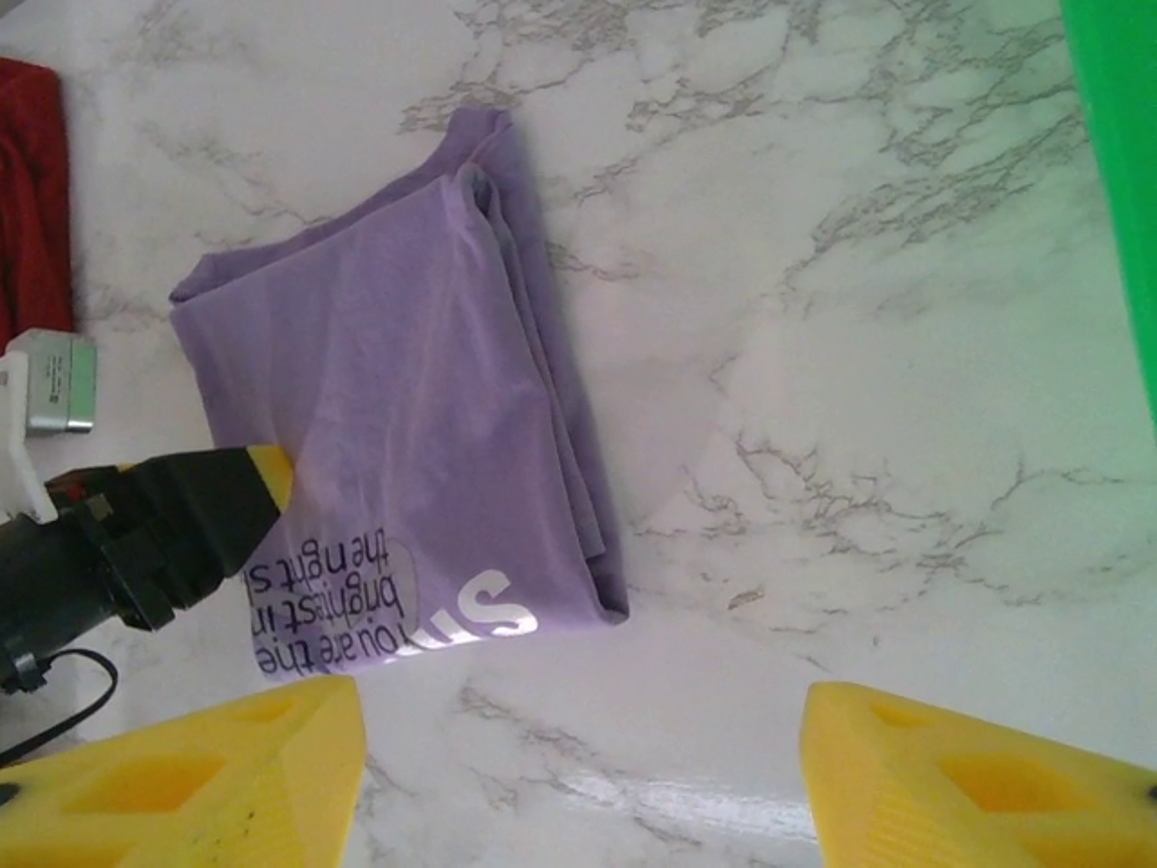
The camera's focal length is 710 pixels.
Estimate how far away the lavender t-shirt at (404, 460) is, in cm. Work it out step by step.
Physical span ≈ 21.1 cm
Edge pixels: (343, 213), (451, 647)
Apparent span = √((451 - 343)² + (647 - 213)²) = 447 px
Depth = focal length · physical span / apparent span = 710 · 21.1 / 447 = 33.5 cm
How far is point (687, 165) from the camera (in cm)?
27.2
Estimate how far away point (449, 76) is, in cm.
31.8
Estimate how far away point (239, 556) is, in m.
0.321
